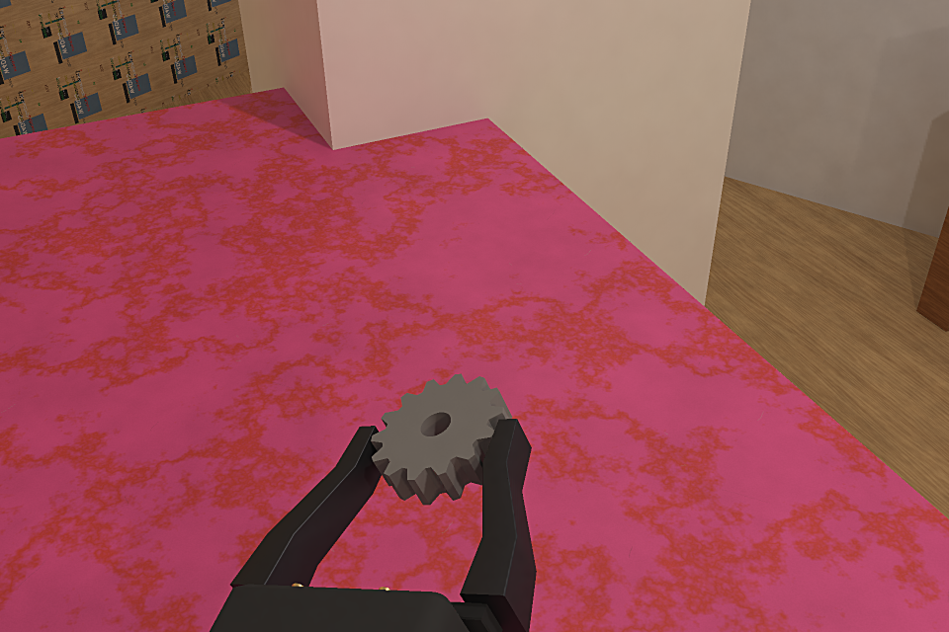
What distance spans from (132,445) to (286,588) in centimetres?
30.8

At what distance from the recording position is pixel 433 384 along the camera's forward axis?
0.396 m

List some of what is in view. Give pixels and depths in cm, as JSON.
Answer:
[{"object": "gear", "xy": [439, 438], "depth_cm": 36.9}]

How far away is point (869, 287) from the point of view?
2125mm

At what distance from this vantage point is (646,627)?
1.565 ft

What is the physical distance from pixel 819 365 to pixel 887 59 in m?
0.756

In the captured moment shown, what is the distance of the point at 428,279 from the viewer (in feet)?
2.394

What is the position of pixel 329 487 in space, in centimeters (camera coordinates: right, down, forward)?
(-5.5, 6.5, 36.9)

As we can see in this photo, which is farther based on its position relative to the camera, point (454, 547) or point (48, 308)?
point (48, 308)

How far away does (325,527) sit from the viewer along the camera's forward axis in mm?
366

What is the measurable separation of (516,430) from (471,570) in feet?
0.211

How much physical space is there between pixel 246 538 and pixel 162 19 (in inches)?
104.95

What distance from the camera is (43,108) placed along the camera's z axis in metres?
2.656

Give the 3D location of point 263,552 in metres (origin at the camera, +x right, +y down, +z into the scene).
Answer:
(-0.076, 0.086, 0.352)

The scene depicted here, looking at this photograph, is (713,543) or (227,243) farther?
(227,243)

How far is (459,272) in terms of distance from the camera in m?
0.738

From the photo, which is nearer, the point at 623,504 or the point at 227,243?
the point at 623,504

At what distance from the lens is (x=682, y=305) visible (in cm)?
69.8
